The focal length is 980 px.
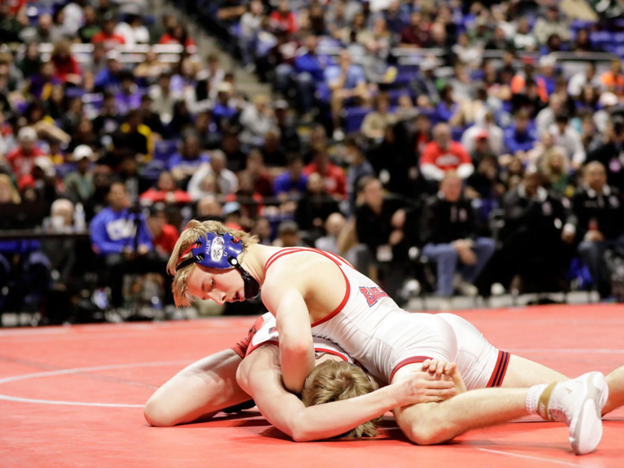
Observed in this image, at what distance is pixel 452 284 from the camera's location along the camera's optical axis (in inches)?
421

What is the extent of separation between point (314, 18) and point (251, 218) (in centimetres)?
674

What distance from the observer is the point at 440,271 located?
10427 mm

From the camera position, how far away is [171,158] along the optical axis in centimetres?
1267

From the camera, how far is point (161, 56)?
15031mm

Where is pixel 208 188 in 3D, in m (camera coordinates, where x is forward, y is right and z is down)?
(11.21, -1.18, -0.52)

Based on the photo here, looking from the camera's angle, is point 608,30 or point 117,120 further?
point 608,30

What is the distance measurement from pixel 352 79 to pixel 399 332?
1158cm

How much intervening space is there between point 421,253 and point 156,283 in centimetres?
285

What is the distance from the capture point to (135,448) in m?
3.72

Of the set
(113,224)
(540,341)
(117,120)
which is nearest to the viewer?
(540,341)

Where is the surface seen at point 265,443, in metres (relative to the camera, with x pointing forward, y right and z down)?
(3.78, -0.18, 0.81)

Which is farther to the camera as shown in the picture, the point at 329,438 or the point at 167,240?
the point at 167,240

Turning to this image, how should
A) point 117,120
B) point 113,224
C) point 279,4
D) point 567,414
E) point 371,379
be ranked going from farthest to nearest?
1. point 279,4
2. point 117,120
3. point 113,224
4. point 371,379
5. point 567,414

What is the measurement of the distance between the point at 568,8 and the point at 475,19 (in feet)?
7.62

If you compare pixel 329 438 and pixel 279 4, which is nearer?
pixel 329 438

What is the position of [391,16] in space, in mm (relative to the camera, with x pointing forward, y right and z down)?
(17715, 1451, -3939)

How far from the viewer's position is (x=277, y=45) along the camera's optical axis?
15431mm

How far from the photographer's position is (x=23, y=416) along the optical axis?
14.9 ft

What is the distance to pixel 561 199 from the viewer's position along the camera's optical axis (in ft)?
36.2

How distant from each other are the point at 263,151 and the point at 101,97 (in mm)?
2527

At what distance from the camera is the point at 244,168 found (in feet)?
41.3

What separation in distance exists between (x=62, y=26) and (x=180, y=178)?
440 cm
